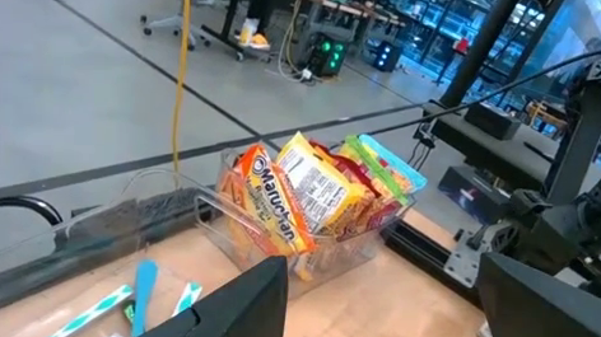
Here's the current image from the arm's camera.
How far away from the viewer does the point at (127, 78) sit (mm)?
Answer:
Around 2959 millimeters.
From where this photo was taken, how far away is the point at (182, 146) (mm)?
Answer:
2427 millimeters from the camera.
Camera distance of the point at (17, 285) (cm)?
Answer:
36.0 centimeters or so.
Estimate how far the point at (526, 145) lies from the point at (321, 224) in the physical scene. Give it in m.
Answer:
It comes to 0.788 meters.
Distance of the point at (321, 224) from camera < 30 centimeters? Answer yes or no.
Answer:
no
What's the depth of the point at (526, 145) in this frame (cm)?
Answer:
100.8 centimeters.
